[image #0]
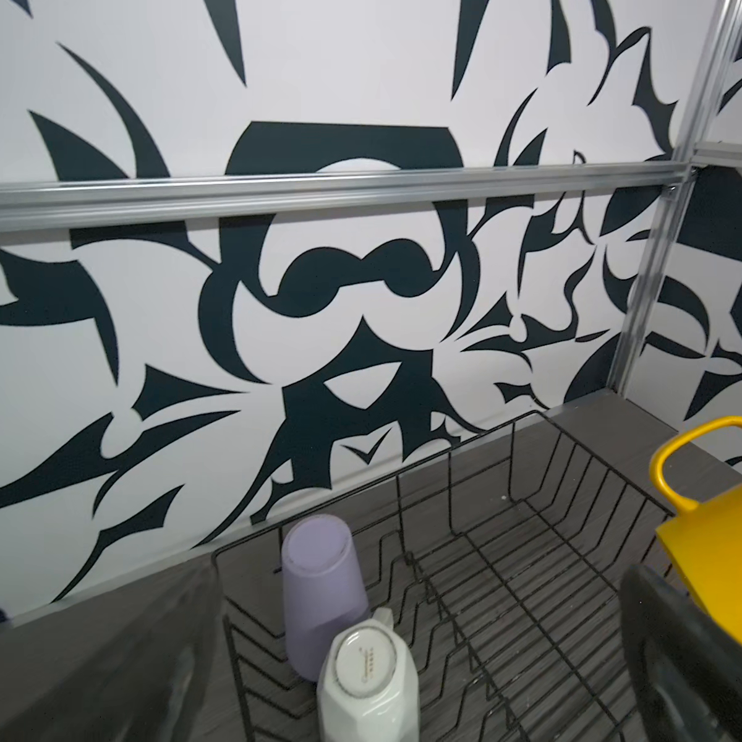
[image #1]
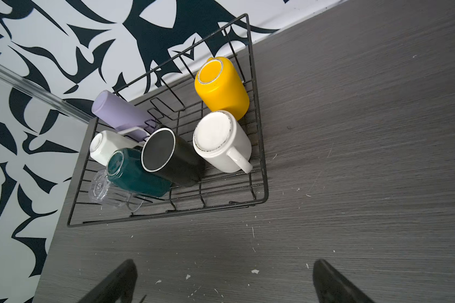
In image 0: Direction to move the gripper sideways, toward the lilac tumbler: left.
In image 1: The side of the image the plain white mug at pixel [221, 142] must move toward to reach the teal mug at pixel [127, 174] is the left.
